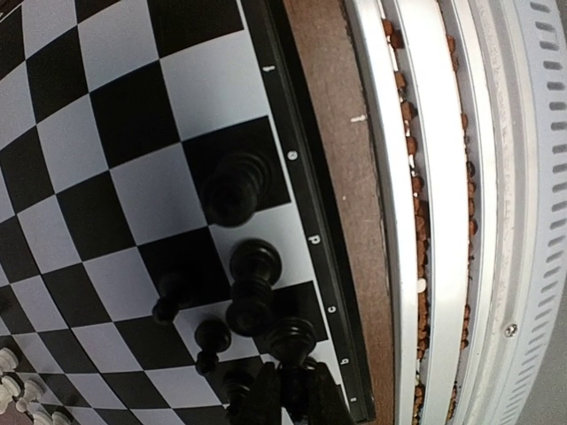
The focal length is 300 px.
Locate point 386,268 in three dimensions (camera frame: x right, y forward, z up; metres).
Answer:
(0.044, 0.133, -0.022)

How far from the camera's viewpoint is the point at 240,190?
63 millimetres

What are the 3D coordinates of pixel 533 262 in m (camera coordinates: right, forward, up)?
(0.141, 0.134, -0.024)

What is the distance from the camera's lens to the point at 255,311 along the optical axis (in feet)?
0.239

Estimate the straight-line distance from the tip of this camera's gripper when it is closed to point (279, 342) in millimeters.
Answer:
13

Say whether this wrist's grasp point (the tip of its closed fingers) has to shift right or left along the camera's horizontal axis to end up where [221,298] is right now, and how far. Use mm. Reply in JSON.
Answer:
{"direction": "left", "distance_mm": 29}

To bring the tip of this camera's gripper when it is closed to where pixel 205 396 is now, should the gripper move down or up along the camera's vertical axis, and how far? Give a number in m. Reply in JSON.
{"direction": "down", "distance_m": 0.037}

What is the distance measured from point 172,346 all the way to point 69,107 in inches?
4.40

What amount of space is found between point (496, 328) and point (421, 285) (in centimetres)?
6.8

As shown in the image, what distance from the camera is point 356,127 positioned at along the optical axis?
0.374 feet

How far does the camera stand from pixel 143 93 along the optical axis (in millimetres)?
90

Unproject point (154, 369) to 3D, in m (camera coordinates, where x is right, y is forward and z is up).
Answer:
(-0.068, 0.126, -0.074)

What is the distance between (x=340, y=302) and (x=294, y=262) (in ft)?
0.088

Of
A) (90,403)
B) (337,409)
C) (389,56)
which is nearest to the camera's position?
(337,409)

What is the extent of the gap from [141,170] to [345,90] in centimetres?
8.4

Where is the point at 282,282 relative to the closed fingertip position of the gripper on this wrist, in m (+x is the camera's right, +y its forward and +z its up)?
(-0.005, 0.020, 0.030)

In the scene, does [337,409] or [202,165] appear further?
[202,165]

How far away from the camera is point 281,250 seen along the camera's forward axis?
0.109m

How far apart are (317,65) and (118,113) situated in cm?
7.8

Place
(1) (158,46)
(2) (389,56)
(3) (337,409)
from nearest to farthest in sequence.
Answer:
(3) (337,409)
(1) (158,46)
(2) (389,56)

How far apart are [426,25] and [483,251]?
0.369 ft

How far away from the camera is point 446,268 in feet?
0.440

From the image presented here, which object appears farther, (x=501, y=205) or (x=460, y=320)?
(x=460, y=320)

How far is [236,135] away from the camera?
0.097m

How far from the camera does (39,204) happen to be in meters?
0.099

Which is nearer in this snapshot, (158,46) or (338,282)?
(158,46)

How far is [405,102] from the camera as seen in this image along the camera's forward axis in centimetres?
11.6
